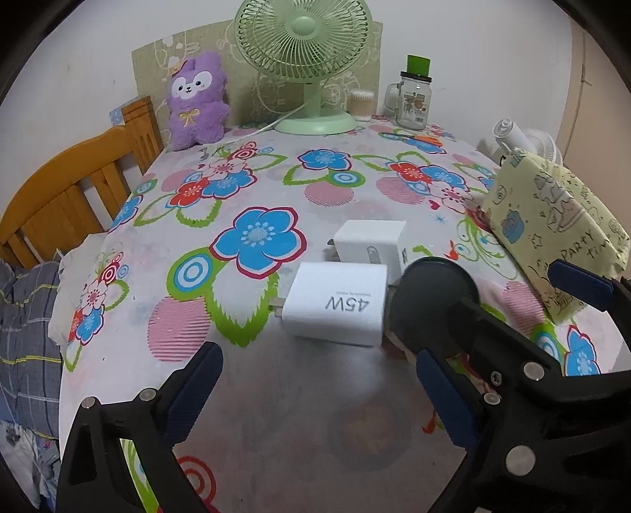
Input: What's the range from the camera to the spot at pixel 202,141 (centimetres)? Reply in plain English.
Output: The spot at pixel 202,141 sits 39.6cm from the camera.
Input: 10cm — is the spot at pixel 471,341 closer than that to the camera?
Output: yes
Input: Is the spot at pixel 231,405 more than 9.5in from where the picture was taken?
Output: no
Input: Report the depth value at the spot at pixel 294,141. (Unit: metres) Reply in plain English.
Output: The distance from the camera to the spot at pixel 294,141 is 0.373m.
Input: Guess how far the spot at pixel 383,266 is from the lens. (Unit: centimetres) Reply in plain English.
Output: The distance from the camera to the spot at pixel 383,266 is 13.9cm.
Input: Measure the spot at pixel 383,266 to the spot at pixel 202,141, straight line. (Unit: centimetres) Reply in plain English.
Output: Measured in 3D, the distance from the spot at pixel 383,266 to the spot at pixel 202,141 is 46.0cm.
